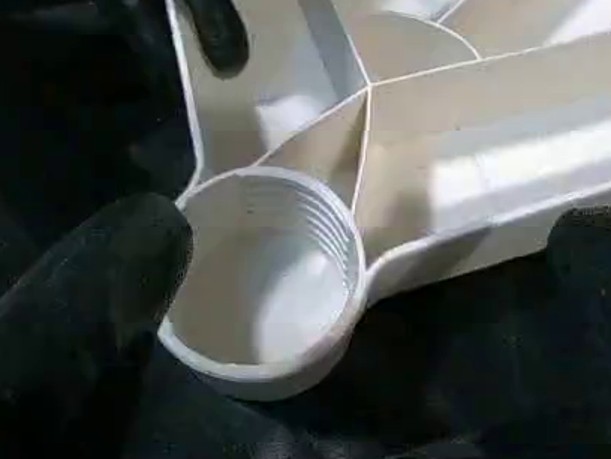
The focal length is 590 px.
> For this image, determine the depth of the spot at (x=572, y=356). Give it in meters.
0.158 m
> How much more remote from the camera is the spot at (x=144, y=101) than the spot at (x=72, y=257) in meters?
0.116 m
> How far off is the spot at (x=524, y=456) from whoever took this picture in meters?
0.147 m
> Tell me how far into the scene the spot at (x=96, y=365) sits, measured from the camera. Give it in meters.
0.071 m
